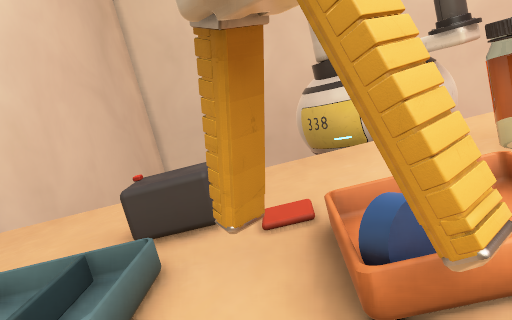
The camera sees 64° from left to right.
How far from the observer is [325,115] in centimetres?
78.8

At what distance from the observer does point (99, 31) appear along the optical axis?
6.426 feet

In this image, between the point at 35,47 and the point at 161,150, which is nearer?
the point at 35,47

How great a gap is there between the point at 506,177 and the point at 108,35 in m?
2.072

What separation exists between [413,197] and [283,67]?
85.77 inches

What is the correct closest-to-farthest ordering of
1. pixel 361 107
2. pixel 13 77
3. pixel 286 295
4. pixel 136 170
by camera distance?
1. pixel 361 107
2. pixel 286 295
3. pixel 13 77
4. pixel 136 170

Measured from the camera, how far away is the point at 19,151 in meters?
1.175

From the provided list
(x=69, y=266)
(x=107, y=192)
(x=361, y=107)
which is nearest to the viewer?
(x=361, y=107)

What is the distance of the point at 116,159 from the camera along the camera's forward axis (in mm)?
1797

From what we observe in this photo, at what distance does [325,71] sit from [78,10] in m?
1.413

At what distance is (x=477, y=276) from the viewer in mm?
193

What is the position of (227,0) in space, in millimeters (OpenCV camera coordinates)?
(-12, -68, 176)

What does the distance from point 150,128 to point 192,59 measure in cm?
45.8

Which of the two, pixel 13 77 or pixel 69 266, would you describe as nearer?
pixel 69 266

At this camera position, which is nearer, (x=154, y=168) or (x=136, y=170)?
(x=136, y=170)

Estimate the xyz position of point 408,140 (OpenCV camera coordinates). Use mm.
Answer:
(52, -7, 141)

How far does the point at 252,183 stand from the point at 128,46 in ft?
7.394

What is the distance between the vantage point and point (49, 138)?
4.386 ft

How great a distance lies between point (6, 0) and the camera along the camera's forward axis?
1.290 m

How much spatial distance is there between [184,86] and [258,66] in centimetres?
215.9

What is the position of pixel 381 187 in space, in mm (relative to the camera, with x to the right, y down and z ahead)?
(103, 22, 335)

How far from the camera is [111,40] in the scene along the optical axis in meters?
2.082

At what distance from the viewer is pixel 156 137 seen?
2.369 metres
